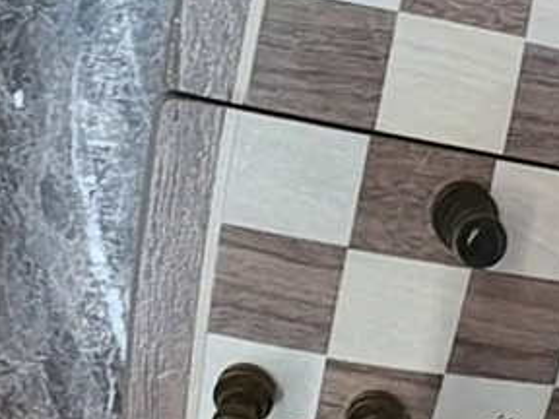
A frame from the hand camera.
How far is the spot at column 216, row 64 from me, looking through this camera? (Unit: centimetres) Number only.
15.2
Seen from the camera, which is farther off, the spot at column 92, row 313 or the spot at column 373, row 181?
spot at column 92, row 313
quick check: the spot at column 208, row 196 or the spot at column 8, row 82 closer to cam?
spot at column 208, row 196
